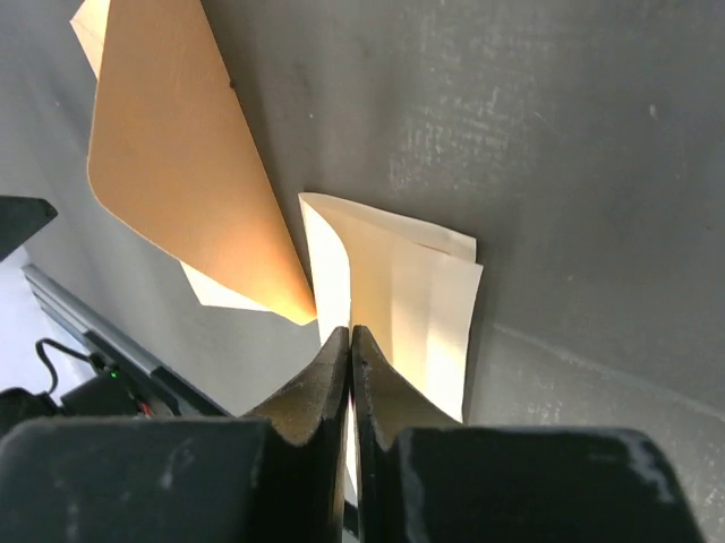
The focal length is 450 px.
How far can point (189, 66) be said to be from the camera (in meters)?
0.152

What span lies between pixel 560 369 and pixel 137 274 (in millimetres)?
309

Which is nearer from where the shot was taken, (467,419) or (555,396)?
(555,396)

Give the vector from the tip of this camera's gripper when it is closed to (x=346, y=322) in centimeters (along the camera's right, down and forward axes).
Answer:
(-0.3, -0.1, 3.0)

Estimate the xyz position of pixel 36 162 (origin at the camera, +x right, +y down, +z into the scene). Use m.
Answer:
(-0.272, -0.095, 0.367)

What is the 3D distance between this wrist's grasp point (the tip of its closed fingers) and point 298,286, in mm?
51

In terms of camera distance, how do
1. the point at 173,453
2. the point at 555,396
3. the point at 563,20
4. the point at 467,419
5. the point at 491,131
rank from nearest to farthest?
the point at 173,453
the point at 563,20
the point at 491,131
the point at 555,396
the point at 467,419

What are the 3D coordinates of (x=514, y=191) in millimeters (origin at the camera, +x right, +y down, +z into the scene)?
(41, -22, 119)

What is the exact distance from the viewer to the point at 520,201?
11.9cm

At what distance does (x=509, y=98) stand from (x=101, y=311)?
1.578ft

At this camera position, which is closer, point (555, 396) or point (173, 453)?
point (173, 453)

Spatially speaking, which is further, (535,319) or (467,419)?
(467,419)

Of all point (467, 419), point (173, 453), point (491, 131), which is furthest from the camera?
point (467, 419)

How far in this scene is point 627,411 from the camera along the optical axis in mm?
128

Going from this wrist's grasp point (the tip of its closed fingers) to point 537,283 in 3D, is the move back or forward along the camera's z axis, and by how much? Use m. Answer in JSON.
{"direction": "back", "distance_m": 0.022}

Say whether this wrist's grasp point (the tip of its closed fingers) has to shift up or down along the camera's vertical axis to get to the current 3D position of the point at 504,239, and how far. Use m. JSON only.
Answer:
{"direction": "up", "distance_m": 0.031}

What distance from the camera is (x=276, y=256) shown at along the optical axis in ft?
0.597

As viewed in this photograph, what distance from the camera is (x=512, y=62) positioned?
105 mm

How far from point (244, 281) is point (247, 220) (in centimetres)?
2.4

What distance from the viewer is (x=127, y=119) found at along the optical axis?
13.5 cm

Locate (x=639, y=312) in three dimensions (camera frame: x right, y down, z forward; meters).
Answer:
(0.071, 0.010, 0.113)

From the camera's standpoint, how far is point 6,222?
26.0 cm

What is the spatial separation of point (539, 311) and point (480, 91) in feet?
0.212

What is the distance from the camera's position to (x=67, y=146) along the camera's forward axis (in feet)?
1.011

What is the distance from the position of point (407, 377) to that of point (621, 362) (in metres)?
0.078

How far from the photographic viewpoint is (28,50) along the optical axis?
0.274m

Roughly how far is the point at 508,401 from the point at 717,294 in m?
0.075
